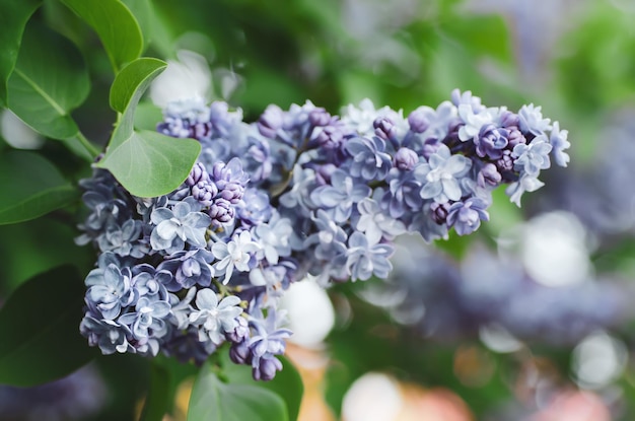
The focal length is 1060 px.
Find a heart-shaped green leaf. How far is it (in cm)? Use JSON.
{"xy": [144, 147], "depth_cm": 35.3}
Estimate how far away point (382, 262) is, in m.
0.383
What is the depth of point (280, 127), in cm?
39.6
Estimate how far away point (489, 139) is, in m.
0.359
